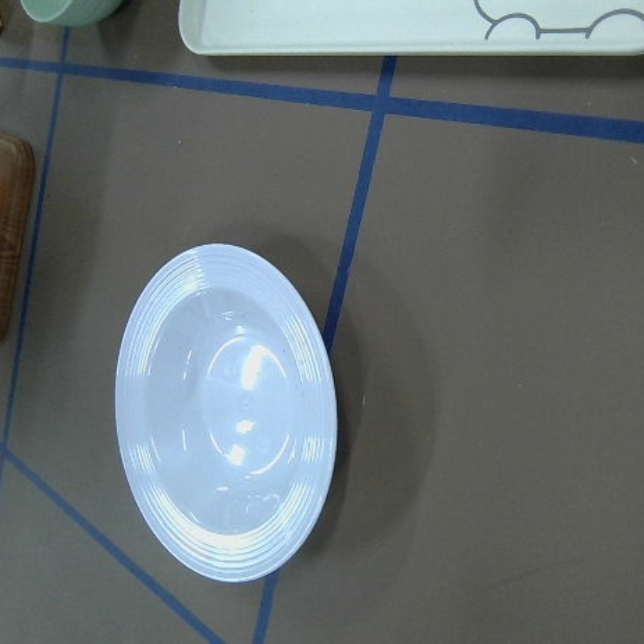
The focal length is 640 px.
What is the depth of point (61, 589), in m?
0.605
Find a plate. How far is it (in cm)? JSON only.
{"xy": [228, 415], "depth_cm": 45.2}
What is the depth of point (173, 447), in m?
0.468
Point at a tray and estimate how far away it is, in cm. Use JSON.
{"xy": [231, 14], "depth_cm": 46.9}
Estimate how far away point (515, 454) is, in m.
0.335
